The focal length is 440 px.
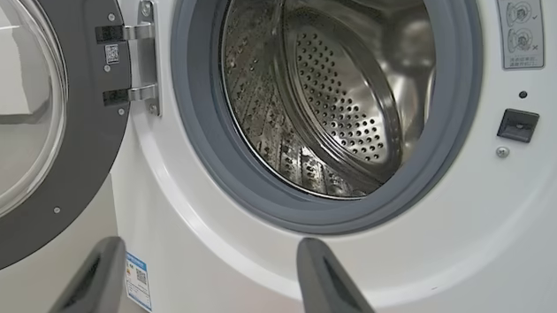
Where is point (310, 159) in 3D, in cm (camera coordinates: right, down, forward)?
(5.9, 0.9, 88.6)

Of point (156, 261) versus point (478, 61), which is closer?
point (478, 61)

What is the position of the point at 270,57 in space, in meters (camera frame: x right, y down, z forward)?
(-0.020, -0.191, 0.893)

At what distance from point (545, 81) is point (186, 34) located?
364mm

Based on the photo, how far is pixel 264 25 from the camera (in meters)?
0.864

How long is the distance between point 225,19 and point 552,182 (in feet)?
1.358

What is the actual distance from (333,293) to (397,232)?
383mm

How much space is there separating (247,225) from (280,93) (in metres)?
0.410

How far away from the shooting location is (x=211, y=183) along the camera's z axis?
1.915ft

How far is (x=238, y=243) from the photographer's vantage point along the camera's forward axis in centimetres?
58.5

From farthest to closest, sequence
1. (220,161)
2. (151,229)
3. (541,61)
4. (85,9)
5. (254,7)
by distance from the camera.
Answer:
(254,7)
(151,229)
(220,161)
(85,9)
(541,61)

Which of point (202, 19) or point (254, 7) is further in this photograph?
point (254, 7)

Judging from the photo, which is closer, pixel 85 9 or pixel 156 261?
pixel 85 9

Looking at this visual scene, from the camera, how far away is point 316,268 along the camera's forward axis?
96mm

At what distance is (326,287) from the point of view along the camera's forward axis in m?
0.091

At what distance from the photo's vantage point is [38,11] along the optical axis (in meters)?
0.452

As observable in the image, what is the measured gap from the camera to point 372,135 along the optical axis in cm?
86.1

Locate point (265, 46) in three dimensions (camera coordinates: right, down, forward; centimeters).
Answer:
(-3.0, -21.0, 88.1)

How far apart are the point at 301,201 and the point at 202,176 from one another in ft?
0.463

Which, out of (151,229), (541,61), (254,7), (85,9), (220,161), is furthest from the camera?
(254,7)

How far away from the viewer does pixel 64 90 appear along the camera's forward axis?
0.492m

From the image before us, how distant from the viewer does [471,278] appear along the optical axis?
0.402 metres

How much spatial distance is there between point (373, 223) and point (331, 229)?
0.155 ft
